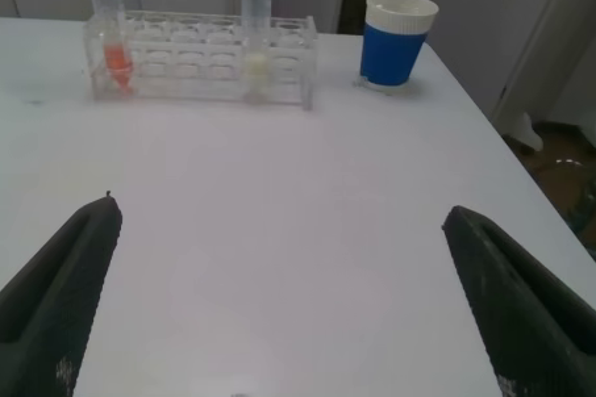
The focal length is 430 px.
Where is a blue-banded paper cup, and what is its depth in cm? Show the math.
Location: (388, 70)
Edge pixels: (363, 39), (421, 45)
Size in the image = sqrt((421 - 363)^2 + (45 - 39)^2) = 58 px
Physical size: about 6.3 cm
Distance from the camera = focal length * physical size / size in the image = 430 * 6.3 / 58 = 46.7 cm
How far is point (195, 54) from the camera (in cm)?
45.2
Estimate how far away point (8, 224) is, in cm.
32.3
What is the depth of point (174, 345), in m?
0.25
